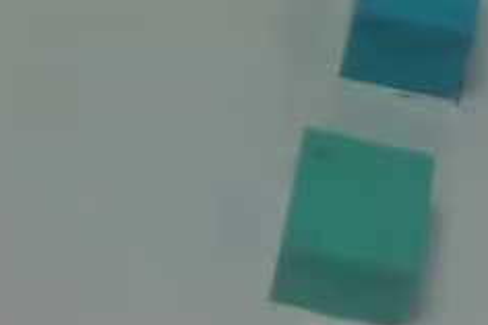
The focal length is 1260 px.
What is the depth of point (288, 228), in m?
0.352
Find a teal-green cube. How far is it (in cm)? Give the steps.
Location: (356, 241)
Opposite edges: (340, 317), (376, 143)
Size in the image = √((376 − 340)² + (317 − 143)²) = 178 px
True size ≈ 5.2 cm
Distance = focal length × true size / size in the image = 1260 × 5.2 / 178 = 36.8 cm
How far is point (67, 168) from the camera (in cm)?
39.2
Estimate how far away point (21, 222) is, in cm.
37.8
